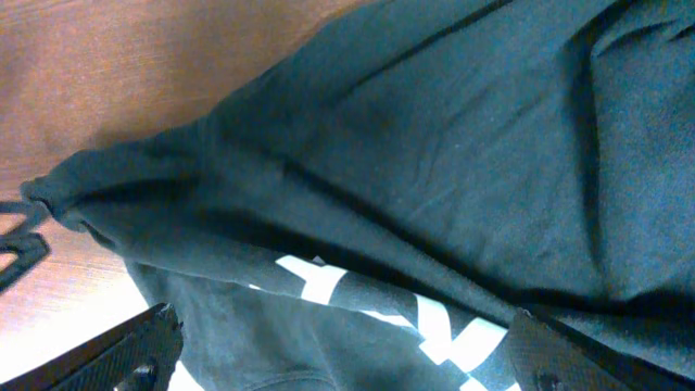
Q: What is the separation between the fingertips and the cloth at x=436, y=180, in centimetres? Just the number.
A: 13.1
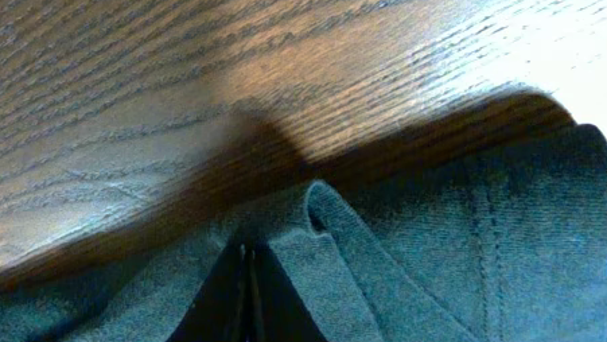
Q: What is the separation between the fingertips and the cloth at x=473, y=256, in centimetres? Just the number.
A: 4.8
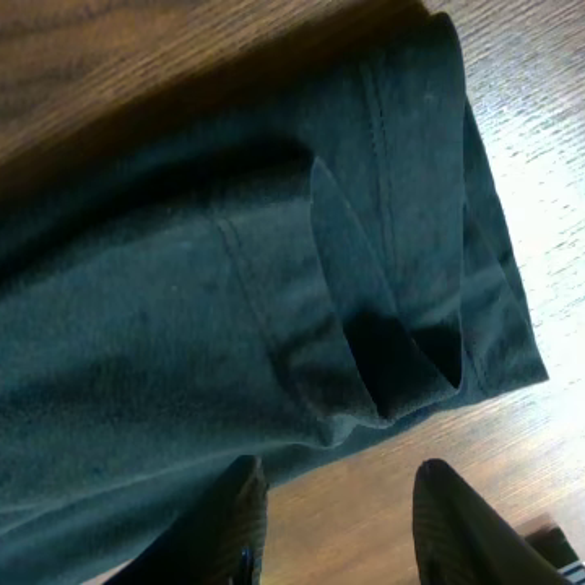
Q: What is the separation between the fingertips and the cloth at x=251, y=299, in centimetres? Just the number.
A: 7.5
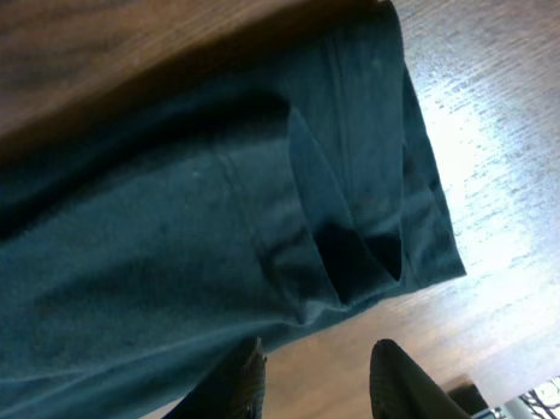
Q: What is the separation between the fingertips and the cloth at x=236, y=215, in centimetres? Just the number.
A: 7.7
